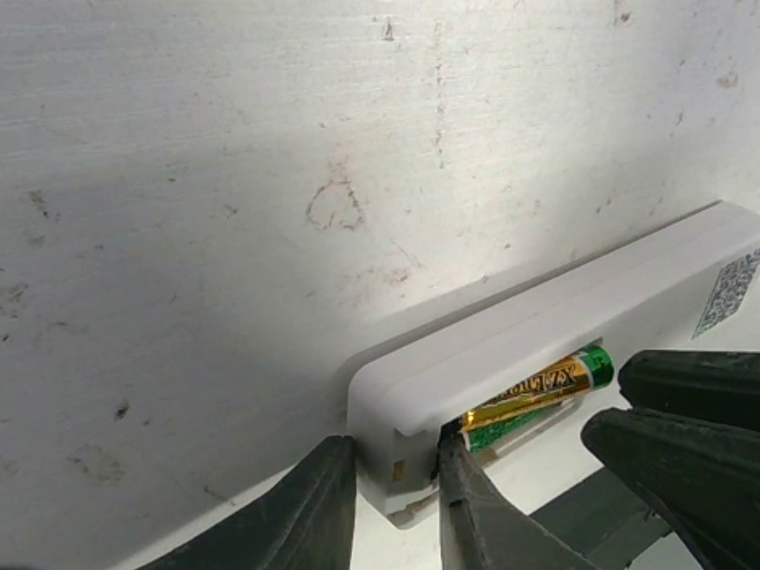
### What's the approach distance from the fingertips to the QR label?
The QR label lies ahead of the gripper tips, along the gripper axis, by 0.070 m.

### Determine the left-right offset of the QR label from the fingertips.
The sideways correction needed to align the end effector with the QR label is 0.096 m right.

